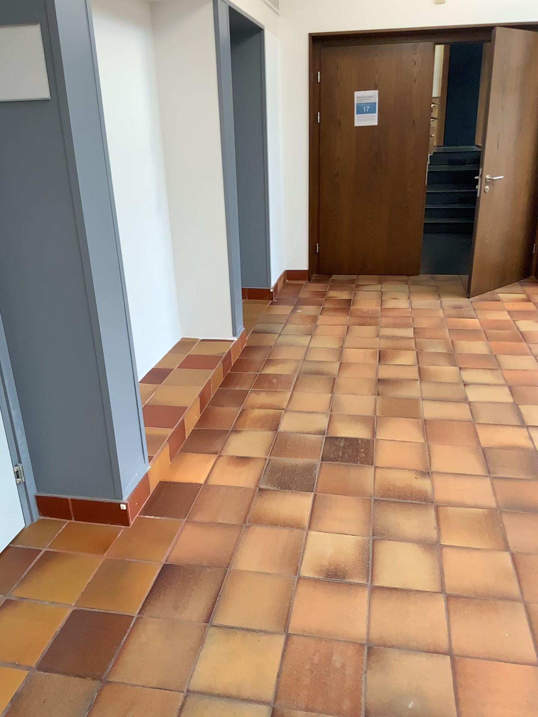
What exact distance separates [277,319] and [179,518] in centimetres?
260

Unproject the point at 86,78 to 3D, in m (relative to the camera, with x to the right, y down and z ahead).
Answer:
(-0.59, -0.89, 1.96)

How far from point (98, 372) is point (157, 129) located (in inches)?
77.3

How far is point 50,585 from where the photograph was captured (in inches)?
82.0

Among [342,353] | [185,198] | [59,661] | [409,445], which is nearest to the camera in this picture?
[59,661]

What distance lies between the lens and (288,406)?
3.36 m

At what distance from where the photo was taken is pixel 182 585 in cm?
207

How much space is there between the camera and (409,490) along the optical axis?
101 inches

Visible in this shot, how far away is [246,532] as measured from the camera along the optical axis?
91.7 inches

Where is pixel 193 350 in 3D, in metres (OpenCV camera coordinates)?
(-0.49, 0.00, 3.96)

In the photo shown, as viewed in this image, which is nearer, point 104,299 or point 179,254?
point 104,299

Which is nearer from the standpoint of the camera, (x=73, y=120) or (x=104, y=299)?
(x=73, y=120)

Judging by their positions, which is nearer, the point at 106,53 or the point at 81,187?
the point at 81,187

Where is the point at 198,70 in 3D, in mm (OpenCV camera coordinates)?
(-406, -1656, 3520)

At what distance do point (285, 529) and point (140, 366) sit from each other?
160 cm

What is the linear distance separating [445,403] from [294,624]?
5.86 ft

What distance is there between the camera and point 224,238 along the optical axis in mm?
3934

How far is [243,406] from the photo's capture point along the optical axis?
3.38m

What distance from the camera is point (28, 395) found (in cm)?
230

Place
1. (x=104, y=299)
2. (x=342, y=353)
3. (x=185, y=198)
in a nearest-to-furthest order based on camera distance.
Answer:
1. (x=104, y=299)
2. (x=185, y=198)
3. (x=342, y=353)

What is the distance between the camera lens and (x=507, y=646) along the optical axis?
5.88 feet

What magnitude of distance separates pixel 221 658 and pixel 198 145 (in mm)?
2897

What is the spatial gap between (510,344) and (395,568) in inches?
98.1
